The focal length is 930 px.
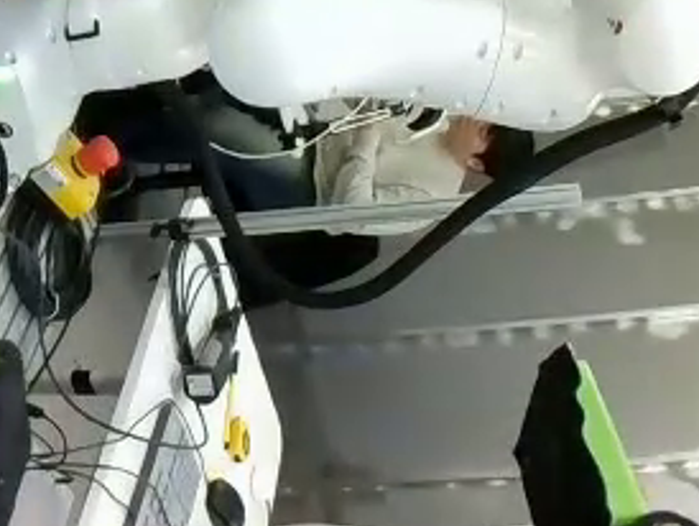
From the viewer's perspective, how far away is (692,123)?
12.493ft

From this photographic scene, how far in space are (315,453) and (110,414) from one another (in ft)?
6.959

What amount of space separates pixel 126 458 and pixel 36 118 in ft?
1.249

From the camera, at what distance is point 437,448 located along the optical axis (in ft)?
9.962

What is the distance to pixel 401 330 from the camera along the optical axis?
334.9cm

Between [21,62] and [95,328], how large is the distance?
431 mm

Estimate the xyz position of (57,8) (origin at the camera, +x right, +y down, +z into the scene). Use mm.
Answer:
(-264, -230, 787)

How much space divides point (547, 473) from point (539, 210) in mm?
3552

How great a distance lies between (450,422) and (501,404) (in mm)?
185

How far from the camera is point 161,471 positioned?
3.477 feet

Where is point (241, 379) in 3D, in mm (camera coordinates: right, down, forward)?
(-165, 181, 1422)

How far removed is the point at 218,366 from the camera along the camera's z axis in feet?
4.042

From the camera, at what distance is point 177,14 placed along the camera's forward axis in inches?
30.81

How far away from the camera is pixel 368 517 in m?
2.915

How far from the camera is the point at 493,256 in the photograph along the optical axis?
11.503 ft

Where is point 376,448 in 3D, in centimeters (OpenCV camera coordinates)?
(9.9, 62.0, 306.6)

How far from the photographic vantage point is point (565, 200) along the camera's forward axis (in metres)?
3.543
